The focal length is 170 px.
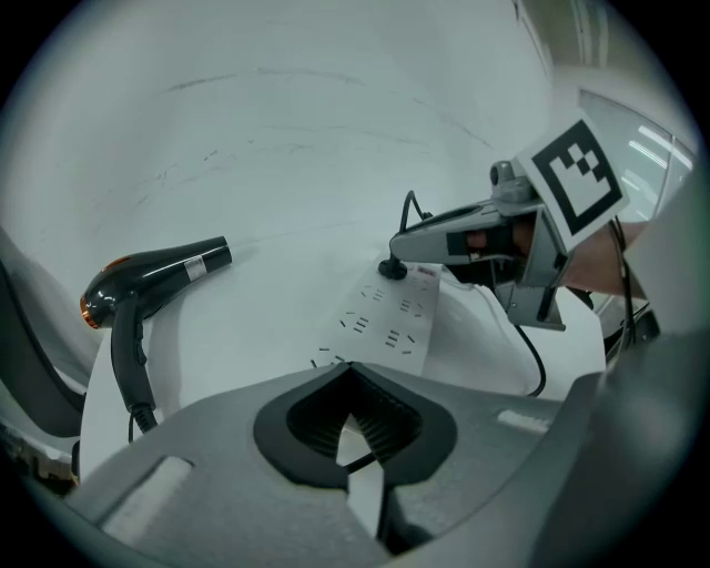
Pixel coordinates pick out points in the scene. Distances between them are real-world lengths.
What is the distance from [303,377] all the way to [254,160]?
0.33 m

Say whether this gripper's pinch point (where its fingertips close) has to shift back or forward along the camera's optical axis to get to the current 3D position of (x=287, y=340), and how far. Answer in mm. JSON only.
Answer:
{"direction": "forward", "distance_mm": 44}

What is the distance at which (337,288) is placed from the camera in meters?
0.21

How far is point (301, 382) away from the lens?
80 mm

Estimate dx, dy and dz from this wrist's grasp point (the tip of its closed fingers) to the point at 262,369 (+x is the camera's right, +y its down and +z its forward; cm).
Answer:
(-8.8, 2.4, 1.9)

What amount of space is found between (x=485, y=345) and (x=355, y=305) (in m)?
0.16

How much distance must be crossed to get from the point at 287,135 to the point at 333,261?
0.796ft

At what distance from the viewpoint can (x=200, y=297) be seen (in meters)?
0.18

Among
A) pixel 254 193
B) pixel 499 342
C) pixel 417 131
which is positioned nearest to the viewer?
pixel 499 342

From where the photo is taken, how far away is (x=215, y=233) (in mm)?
260

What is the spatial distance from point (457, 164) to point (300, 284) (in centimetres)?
64.8

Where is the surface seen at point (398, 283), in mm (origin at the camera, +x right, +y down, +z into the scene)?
(51, 1, 182)

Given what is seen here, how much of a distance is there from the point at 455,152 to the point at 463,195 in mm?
199

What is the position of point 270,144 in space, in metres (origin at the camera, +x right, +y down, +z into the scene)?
(-0.143, -0.239, 0.224)

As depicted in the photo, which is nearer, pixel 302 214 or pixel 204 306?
pixel 204 306

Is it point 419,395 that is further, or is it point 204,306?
point 204,306

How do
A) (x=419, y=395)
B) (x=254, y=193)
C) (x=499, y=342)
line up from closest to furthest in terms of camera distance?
1. (x=419, y=395)
2. (x=499, y=342)
3. (x=254, y=193)

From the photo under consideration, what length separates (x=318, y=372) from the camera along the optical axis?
0.09m

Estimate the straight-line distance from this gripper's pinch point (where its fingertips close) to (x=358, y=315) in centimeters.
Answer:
4.4

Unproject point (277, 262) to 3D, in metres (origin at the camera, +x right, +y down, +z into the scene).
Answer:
(-0.119, -0.032, 0.253)

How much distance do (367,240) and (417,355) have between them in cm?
24.6

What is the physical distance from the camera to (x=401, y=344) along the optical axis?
0.13 m

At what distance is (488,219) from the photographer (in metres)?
0.09

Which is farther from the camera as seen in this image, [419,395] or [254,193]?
[254,193]

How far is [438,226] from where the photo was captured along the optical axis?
0.12 meters

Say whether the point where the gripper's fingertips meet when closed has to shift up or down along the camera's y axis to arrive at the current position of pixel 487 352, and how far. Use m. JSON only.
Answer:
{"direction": "down", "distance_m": 0.024}

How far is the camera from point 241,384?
0.12 meters
